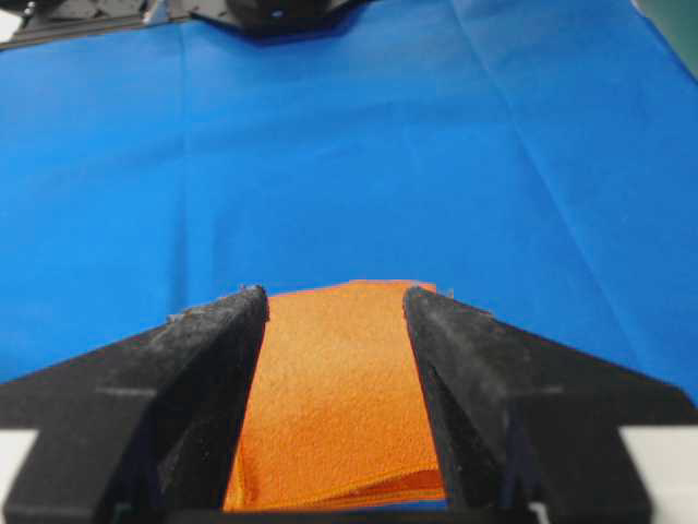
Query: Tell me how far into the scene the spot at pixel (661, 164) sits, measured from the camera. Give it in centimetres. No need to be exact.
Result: 55
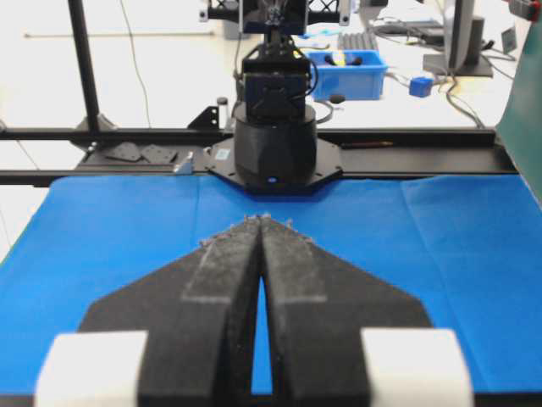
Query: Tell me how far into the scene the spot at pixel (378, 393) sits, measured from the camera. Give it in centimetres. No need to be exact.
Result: 8
